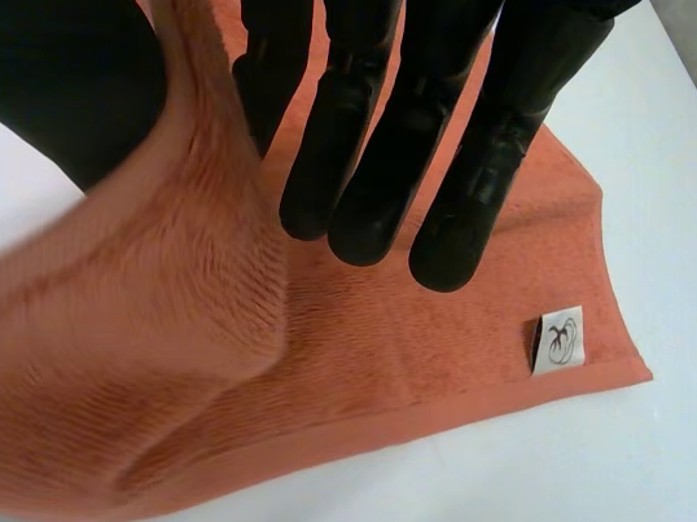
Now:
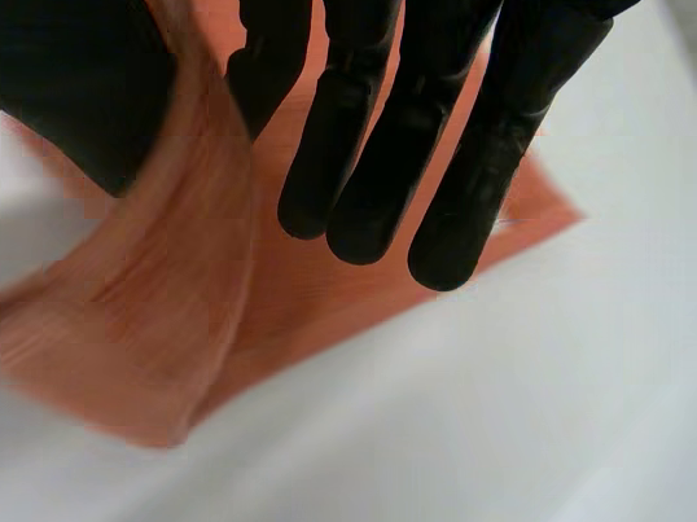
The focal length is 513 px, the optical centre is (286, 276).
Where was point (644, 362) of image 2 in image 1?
out of view
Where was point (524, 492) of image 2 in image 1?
out of view
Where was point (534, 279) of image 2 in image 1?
[637, 500]
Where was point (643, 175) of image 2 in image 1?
out of view
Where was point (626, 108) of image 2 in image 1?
out of view
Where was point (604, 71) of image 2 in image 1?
[691, 251]
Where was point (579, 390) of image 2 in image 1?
out of view
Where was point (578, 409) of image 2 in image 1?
out of view
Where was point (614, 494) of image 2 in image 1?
out of view
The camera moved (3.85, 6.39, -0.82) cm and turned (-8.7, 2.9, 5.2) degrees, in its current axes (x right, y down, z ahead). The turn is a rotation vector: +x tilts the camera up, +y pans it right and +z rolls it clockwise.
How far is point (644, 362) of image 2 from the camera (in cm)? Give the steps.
Same point in image 1: out of view, so can't triangulate
Depth by eye: about 36.5 cm
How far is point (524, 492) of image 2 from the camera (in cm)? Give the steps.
Same point in image 1: out of view, so can't triangulate
Depth by eye: about 29.1 cm
